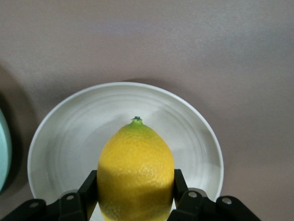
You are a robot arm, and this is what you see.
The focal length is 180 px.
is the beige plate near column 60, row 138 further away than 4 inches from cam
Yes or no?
yes
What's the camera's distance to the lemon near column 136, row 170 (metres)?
Looks like 0.117 metres.
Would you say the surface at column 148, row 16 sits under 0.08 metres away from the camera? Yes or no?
no
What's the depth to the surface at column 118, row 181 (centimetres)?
11.7 centimetres from the camera.
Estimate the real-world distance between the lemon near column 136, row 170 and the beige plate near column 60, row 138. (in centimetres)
Close to 10.7 centimetres.
